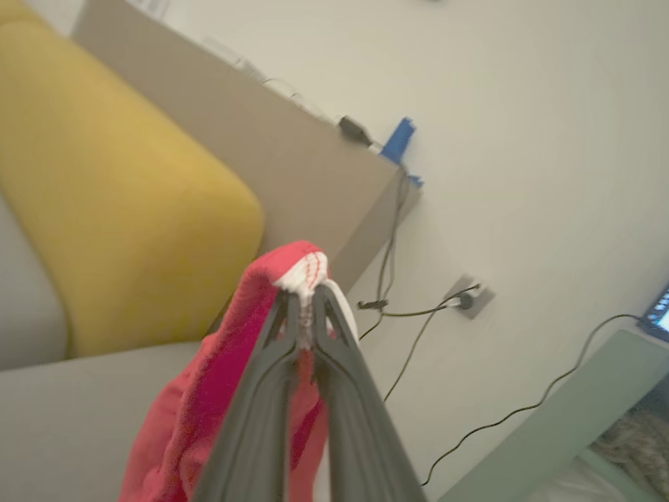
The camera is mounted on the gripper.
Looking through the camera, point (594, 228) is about seven hundred ninety-four millimetres away.
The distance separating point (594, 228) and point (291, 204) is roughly six hundred seventy-nine millimetres.
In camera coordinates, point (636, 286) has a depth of seven hundred fifty-two millimetres.
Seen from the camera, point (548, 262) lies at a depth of eight hundred twenty-three millimetres.
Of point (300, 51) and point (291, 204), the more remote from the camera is point (300, 51).
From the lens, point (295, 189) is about eight hundred fifteen millimetres away.
